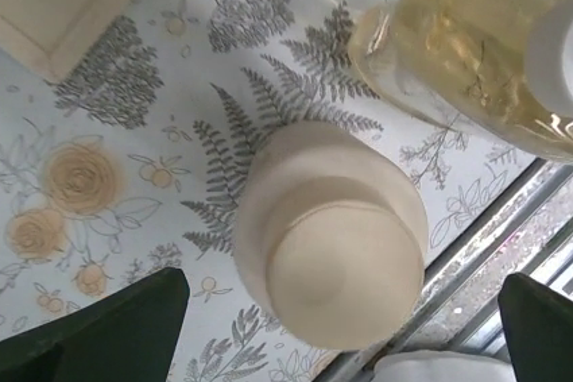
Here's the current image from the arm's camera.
**Question:** Which way should the end effector shift to line up with the amber bottle at column 522, row 35, left or right?
**Answer:** right

**Question:** The amber bottle at column 522, row 35: how far in front of the fingers, along the direction the hand points?
**Answer:** 0.041 m

**Question:** From fingertips to the cream bottle at column 335, row 236, what's the distance?
**Answer:** 0.013 m

